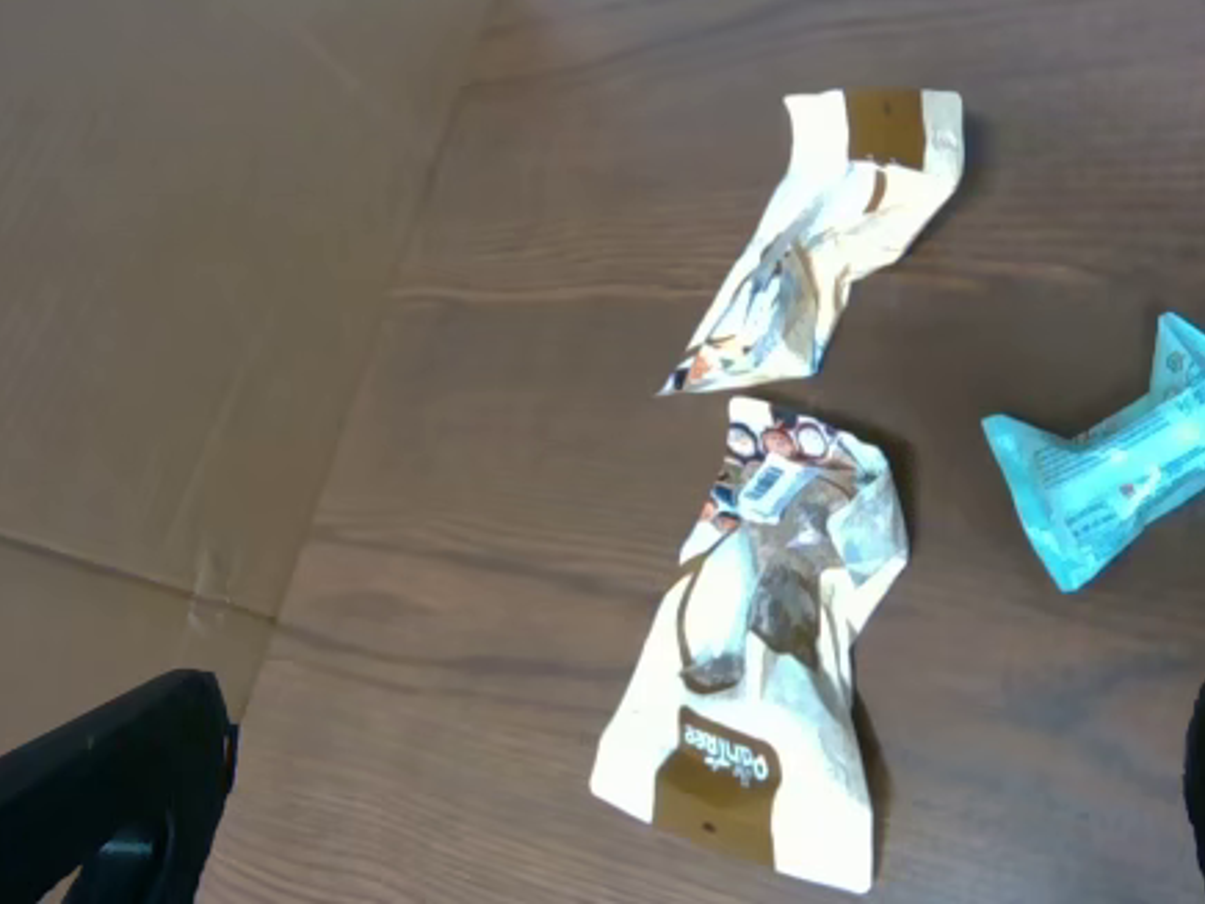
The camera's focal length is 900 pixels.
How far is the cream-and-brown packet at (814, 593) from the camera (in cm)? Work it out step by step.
True size ≈ 20.3 cm
Opposite edges: (721, 850), (868, 445)
Size in the image = sqrt((868 - 721)^2 + (850 - 445)^2) = 431 px
Depth = focal length * true size / size in the image = 900 * 20.3 / 431 = 42.4 cm
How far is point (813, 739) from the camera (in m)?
0.395
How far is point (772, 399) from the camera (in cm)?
52.1
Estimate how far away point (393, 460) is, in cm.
63.8
